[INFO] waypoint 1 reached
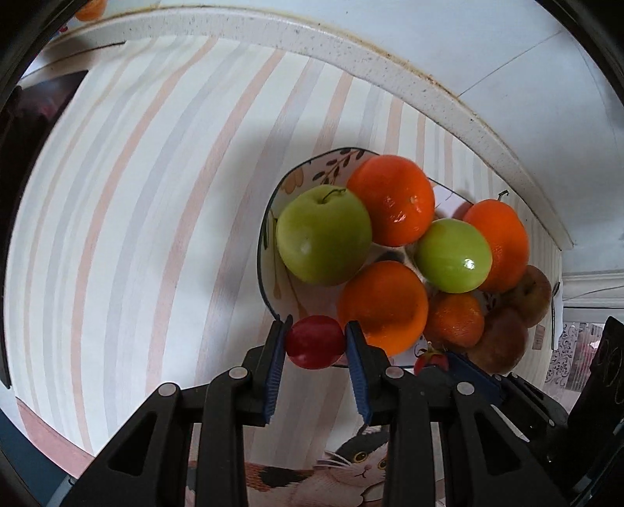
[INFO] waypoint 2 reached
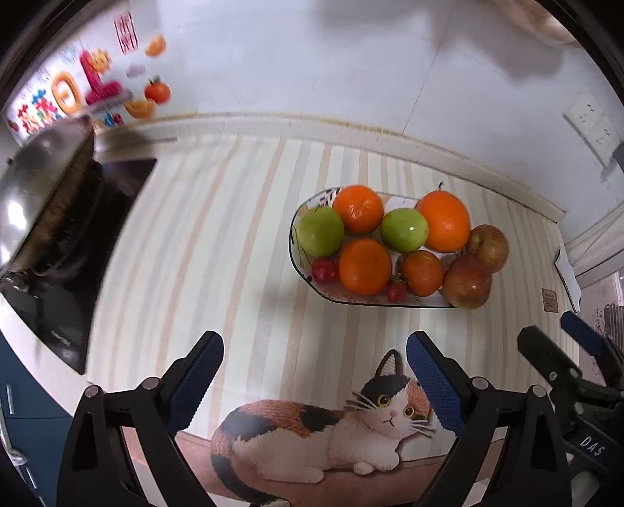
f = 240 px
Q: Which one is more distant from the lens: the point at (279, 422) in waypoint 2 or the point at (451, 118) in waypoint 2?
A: point at (451, 118) in waypoint 2
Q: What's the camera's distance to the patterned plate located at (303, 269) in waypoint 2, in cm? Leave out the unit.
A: 26.9
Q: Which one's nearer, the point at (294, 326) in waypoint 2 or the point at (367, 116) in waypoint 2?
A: point at (294, 326) in waypoint 2
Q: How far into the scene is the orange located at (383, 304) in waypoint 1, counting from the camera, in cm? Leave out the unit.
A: 13.0
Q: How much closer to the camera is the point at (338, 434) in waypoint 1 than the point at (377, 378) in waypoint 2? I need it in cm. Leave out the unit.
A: 8.1
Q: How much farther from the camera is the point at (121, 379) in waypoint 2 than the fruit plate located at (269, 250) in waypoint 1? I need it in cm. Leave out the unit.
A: 7.8
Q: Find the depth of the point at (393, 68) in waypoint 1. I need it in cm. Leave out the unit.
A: 17.9
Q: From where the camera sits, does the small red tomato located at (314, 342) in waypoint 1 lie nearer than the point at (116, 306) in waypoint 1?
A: Yes
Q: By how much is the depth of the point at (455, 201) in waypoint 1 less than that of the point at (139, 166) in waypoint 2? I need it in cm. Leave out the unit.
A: 15.1
